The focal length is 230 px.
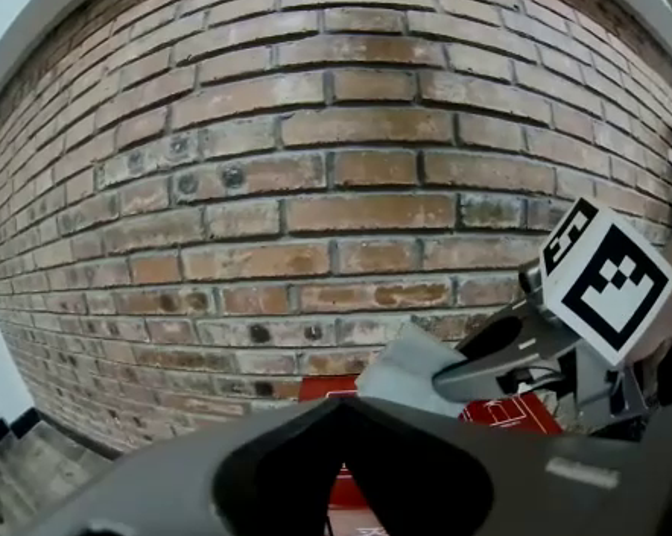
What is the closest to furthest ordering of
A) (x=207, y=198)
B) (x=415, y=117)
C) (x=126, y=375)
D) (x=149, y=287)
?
(x=415, y=117) → (x=207, y=198) → (x=149, y=287) → (x=126, y=375)

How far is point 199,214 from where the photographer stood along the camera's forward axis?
310 millimetres

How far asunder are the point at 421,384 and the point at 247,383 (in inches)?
12.50

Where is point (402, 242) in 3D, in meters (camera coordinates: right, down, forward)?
(0.091, -0.037, 0.312)

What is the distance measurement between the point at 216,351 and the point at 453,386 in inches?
14.43

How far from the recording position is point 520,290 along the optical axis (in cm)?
32.1

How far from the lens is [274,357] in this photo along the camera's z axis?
35.5 centimetres

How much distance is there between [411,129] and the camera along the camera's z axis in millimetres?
281

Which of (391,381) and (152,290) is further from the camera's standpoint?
(152,290)

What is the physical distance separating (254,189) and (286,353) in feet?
0.842

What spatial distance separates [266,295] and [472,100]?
16.46 inches

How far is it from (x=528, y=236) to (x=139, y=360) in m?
0.766

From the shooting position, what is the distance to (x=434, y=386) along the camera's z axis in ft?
0.616

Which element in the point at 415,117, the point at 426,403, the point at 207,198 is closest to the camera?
the point at 426,403

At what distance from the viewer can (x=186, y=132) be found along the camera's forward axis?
0.936 feet

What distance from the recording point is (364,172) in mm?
295

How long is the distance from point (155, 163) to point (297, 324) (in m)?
0.343

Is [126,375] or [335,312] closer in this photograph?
[335,312]

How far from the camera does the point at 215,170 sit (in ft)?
0.975

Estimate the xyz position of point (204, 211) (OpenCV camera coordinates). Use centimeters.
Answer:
(-19.3, -8.6, 30.9)

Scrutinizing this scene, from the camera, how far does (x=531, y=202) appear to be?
29.3cm

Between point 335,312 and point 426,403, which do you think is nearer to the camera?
point 426,403

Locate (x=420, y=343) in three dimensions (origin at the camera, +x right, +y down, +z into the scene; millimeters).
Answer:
(76, 68, 193)
